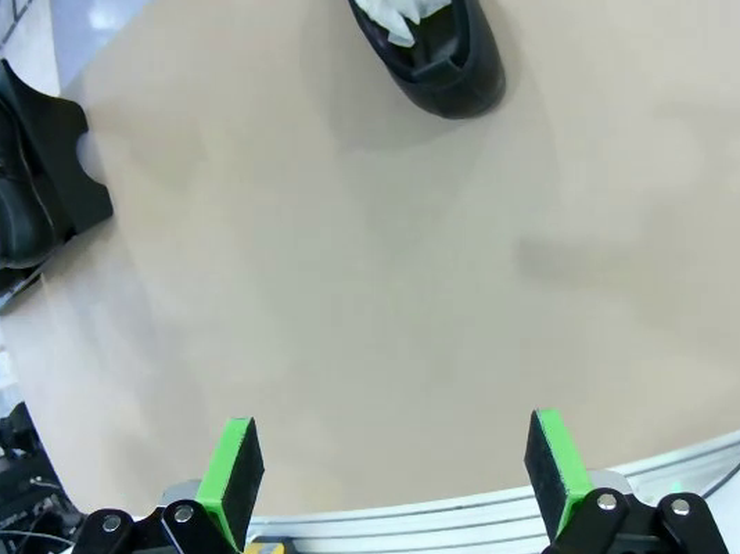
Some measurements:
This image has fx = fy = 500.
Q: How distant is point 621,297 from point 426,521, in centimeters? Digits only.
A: 41.6
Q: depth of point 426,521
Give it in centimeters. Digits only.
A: 60.1
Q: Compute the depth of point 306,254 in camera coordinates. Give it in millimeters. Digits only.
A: 442
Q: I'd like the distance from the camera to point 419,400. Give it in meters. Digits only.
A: 0.422
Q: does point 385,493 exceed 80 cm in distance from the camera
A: no
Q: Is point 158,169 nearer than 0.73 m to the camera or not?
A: yes
